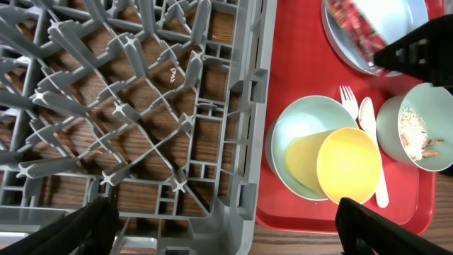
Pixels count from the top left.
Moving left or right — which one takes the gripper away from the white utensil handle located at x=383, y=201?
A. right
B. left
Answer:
B
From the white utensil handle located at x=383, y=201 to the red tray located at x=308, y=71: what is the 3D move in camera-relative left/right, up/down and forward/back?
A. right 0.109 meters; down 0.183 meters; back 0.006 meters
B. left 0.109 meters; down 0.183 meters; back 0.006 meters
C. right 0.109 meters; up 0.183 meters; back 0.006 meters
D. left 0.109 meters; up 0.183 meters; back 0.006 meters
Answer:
D
